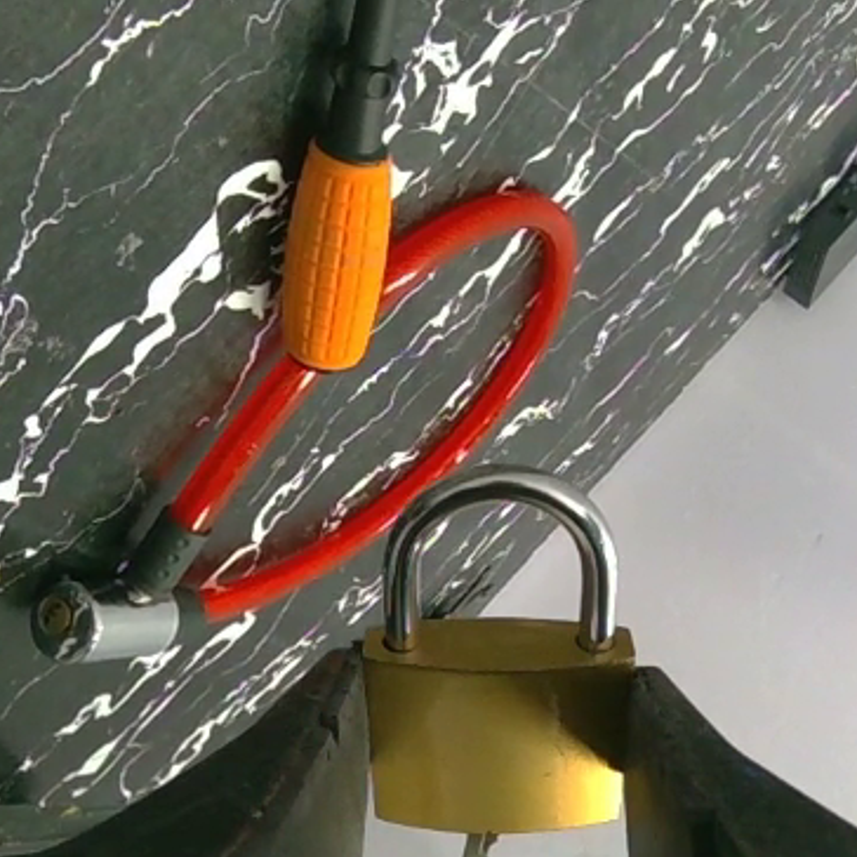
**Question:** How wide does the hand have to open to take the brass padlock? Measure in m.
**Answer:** 0.038 metres, roughly.

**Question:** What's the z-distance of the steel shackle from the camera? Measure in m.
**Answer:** Close to 0.135 metres.

